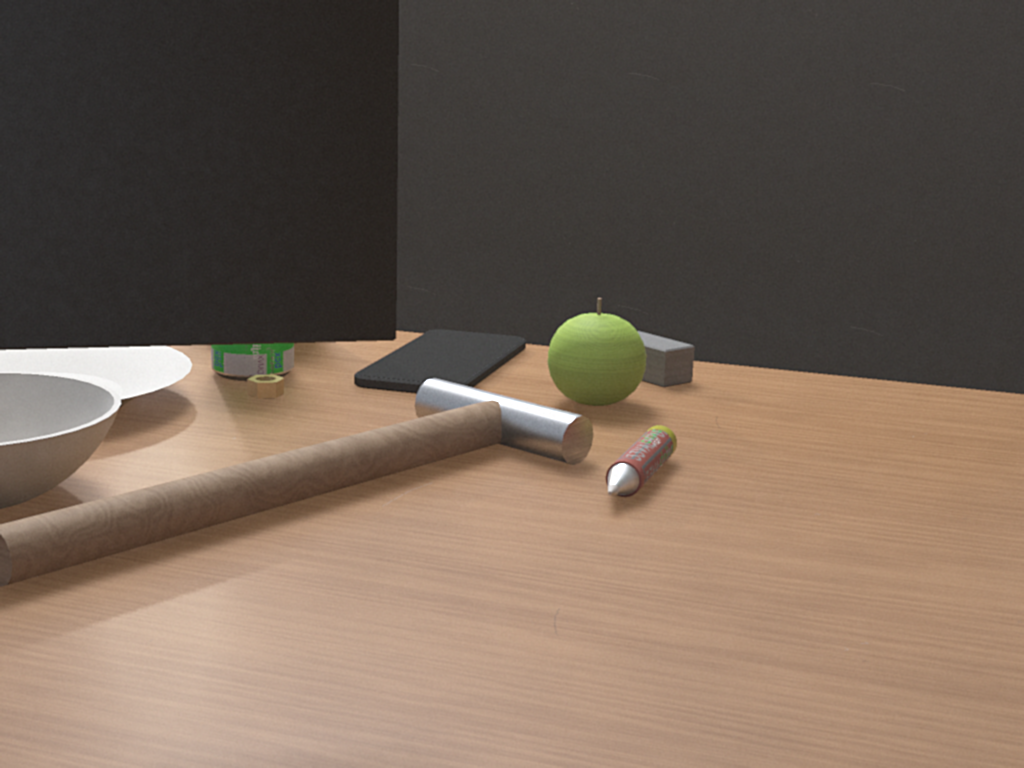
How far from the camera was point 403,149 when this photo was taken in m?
1.392

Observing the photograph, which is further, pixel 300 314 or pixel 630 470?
pixel 630 470

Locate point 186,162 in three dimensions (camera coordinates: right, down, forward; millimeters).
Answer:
(-111, -76, 511)

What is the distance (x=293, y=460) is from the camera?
0.715m

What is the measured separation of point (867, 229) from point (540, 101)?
12.17 inches

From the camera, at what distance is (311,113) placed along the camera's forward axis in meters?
0.517

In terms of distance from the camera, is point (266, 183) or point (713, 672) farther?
point (713, 672)

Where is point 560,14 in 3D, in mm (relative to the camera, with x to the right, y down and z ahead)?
(43, -324, 1316)

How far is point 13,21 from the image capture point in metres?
0.488

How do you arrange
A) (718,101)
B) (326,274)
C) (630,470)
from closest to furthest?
(326,274), (630,470), (718,101)

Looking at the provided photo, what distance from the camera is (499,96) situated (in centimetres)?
135.1

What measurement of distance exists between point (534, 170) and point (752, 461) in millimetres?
599

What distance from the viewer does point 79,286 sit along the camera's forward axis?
513mm

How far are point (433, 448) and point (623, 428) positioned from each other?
142 millimetres

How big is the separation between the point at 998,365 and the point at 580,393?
515 mm

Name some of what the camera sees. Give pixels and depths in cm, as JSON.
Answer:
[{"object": "nut", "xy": [265, 386], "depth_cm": 91.4}, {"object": "hammer", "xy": [290, 478], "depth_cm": 70.8}]

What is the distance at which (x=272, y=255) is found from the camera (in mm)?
526

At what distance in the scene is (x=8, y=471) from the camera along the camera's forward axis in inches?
26.51
